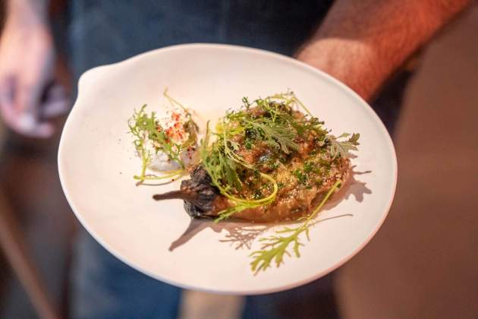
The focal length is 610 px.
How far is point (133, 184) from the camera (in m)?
0.477
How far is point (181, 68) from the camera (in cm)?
54.1
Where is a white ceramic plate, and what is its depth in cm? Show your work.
Pixel: (168, 219)
Edges: (61, 146), (393, 194)
Size in the image = √((393 - 61)² + (194 - 146)²) = 335 px
True size ≈ 26.0 cm
Distance from the camera = focal length × true size / size in the image = 610 × 26.0 / 335 = 47.3 cm
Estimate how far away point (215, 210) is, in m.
0.454
